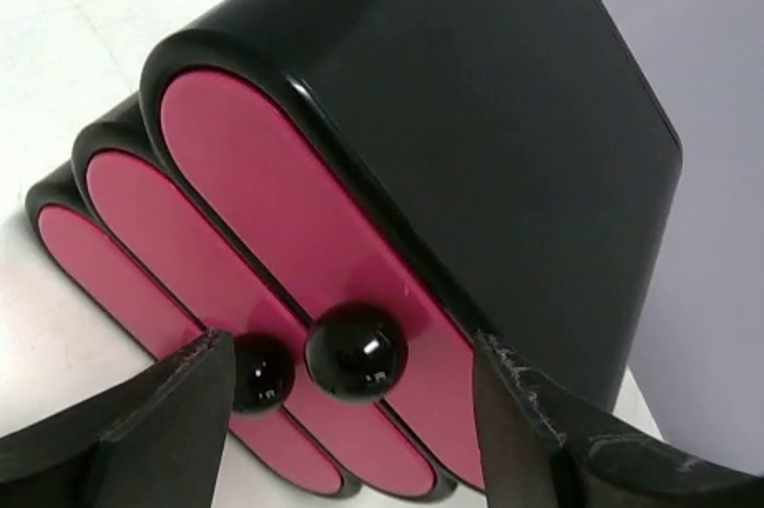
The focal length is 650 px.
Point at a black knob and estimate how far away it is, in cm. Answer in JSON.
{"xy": [356, 347], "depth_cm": 18.5}
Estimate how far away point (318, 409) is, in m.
0.255
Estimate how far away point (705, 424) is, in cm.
65.7
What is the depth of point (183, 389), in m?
0.111
